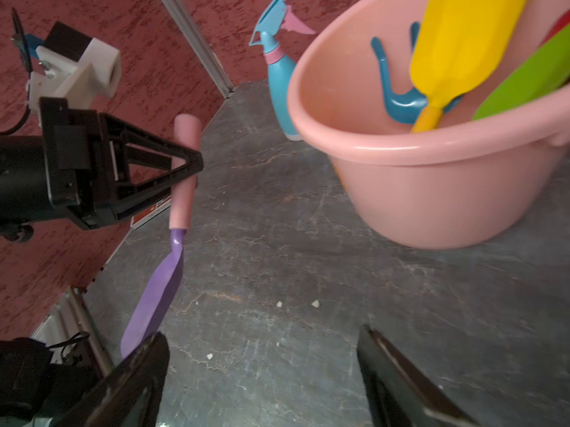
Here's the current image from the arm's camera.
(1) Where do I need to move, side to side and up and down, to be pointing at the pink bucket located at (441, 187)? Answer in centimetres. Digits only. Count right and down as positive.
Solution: [11.8, -2.9]
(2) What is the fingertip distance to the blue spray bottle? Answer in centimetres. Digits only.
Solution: 40.4
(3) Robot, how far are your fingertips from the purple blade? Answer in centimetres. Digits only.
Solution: 12.2
